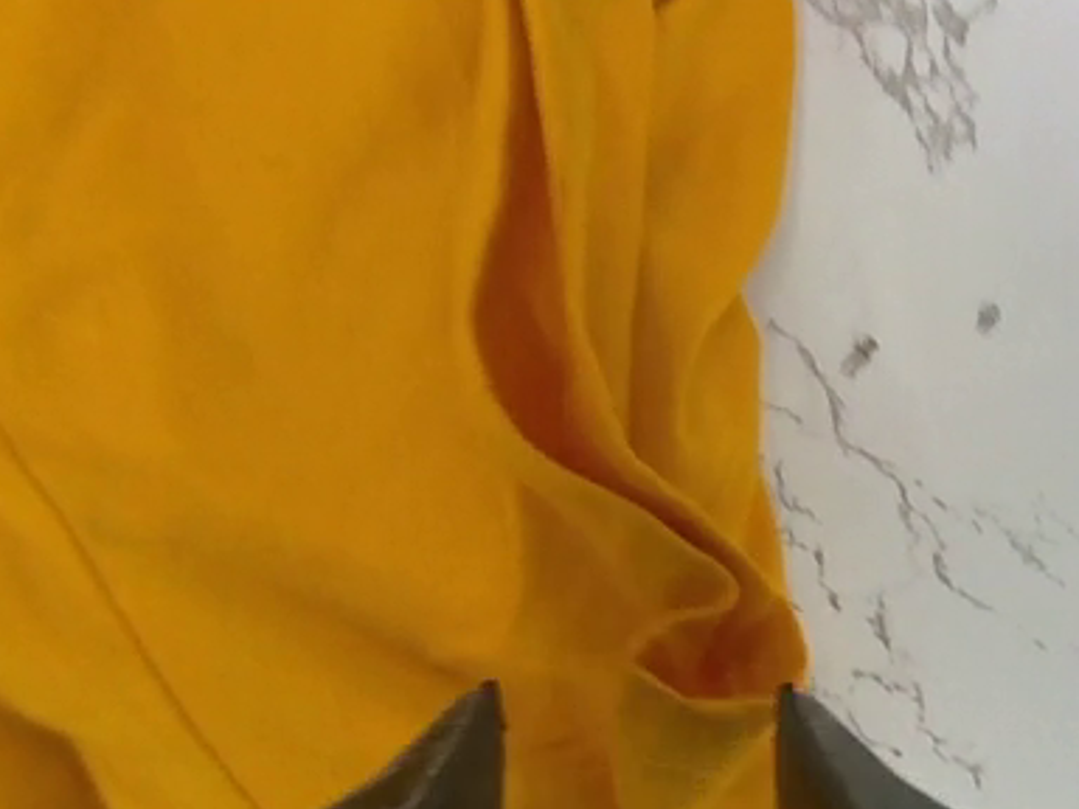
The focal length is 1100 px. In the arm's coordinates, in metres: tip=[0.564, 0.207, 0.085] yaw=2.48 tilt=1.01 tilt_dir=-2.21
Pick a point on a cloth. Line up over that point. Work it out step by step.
Cloth: pixel (259, 346)
Where the gripper would land: (649, 721)
Offset right in the image ≈ -0.072 m
Offset up in the image ≈ 0.070 m
Image right, in the arm's axes = (cos(yaw), sin(yaw)) = (cos(2.48), sin(2.48)) = (-0.789, 0.614)
Image up, in the arm's axes = (-sin(yaw), cos(yaw)) = (-0.614, -0.789)
Move = offset right · image right + offset up · image up = -0.072 · (-0.789, 0.614) + 0.070 · (-0.614, -0.789) = (0.014, -0.099) m
Goal = tip + move = (0.564, 0.207) + (0.014, -0.099) = (0.578, 0.108) m
Distance to move = √(0.014² + (-0.099)²) = 0.100 m
Lined up already (within 0.02 m)? 0.100 ≥ 0.02, so no
